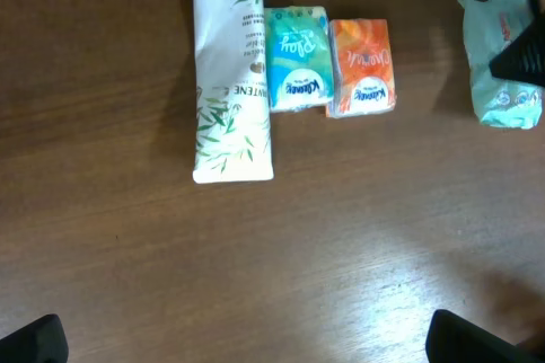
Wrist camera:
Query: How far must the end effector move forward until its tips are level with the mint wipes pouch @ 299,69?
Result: 23 cm
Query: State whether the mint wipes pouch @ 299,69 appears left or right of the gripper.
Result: right
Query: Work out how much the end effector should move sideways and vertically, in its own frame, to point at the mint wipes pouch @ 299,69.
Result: right by 4 cm, then up by 4 cm
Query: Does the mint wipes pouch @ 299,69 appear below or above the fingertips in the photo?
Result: above
